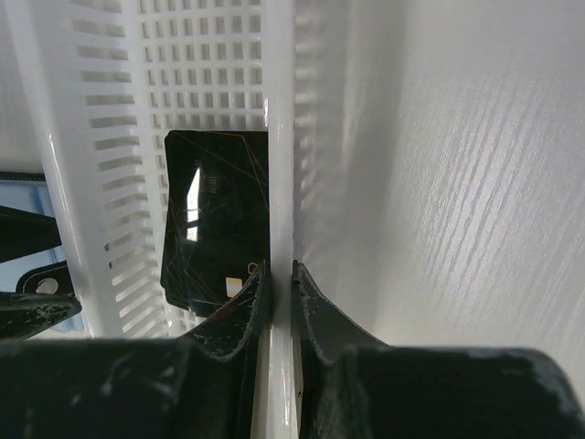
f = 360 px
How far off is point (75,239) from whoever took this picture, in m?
0.16
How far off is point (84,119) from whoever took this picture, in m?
0.15
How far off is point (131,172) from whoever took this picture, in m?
0.17
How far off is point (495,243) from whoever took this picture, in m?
0.15
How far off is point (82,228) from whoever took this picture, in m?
0.16
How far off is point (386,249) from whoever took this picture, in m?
0.16
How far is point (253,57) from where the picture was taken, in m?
0.14
